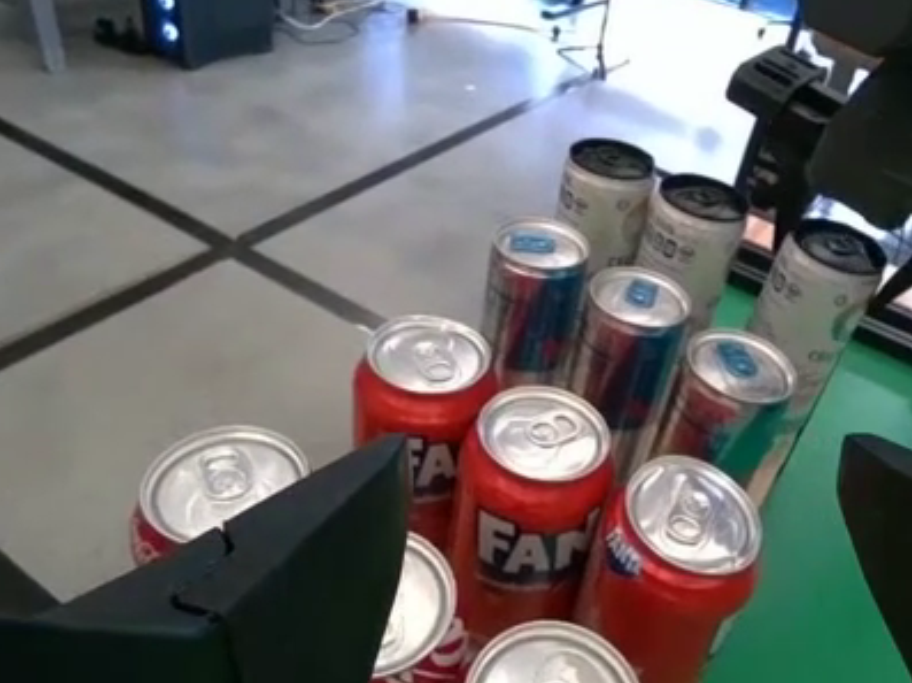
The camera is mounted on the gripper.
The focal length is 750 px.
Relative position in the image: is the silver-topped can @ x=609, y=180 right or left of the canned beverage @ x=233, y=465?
right

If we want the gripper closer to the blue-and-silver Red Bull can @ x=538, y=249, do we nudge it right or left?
left

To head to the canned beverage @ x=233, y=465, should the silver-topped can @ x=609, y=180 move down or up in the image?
down

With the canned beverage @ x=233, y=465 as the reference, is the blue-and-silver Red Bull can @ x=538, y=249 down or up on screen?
up

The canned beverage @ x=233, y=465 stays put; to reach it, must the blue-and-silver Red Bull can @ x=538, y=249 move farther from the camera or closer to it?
closer

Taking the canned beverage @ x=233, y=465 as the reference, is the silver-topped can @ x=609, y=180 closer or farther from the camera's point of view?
farther

